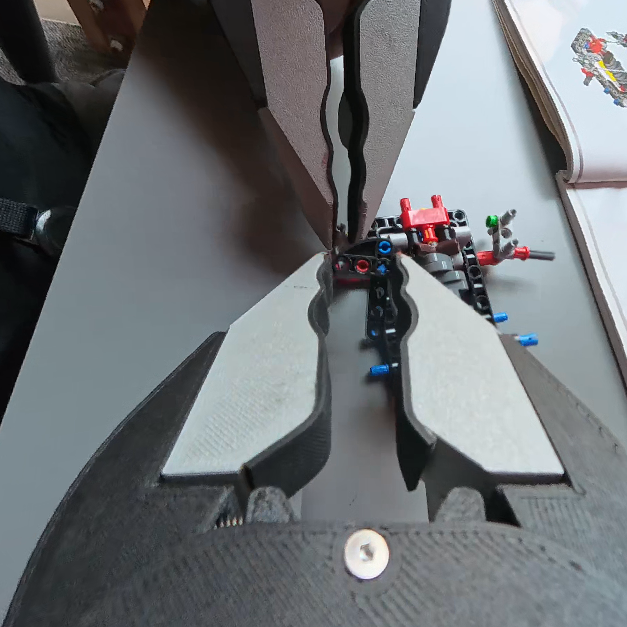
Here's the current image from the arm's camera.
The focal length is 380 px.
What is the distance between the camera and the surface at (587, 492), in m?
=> Around 0.057 m.
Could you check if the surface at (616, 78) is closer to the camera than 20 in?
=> Yep.
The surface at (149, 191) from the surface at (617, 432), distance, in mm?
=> Around 264 mm.
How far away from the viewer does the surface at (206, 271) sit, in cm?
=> Around 18.9 cm.
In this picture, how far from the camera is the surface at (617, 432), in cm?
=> Around 17.3 cm.
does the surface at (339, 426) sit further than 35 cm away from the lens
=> Nope.
